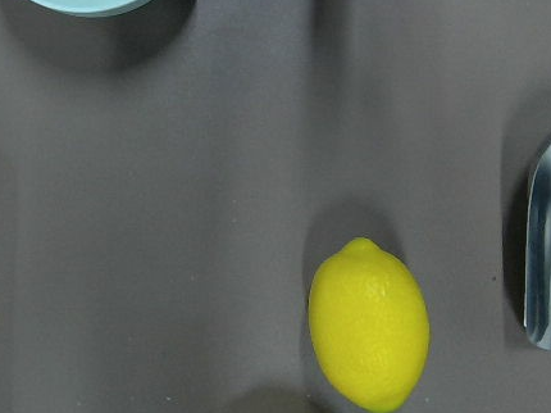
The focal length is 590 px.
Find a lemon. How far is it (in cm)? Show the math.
Position in the image: (369, 330)
Endpoints: (331, 381), (406, 268)
Apparent span = √((406 - 331)² + (381 - 268)²) = 136 px
True span ≈ 7.3 cm
Distance = focal length · true span / apparent span = 590 · 7.3 / 136 = 31.7 cm
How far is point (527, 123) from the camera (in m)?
0.378
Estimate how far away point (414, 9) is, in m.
0.392
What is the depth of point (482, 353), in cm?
36.0
